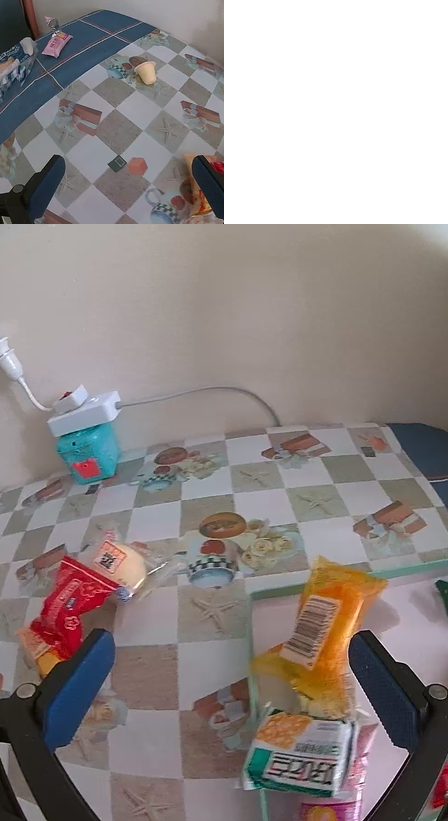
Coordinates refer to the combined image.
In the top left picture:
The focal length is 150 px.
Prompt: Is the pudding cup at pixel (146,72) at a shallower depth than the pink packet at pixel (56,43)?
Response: Yes.

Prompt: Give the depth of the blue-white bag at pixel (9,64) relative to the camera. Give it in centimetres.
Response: About 32.7 cm.

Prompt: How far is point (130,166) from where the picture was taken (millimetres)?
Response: Depth: 225 mm.

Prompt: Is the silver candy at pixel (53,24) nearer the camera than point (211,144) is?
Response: No.

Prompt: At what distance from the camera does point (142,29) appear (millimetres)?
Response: I'd say 435 mm.

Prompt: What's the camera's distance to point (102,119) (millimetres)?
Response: It's about 270 mm away.

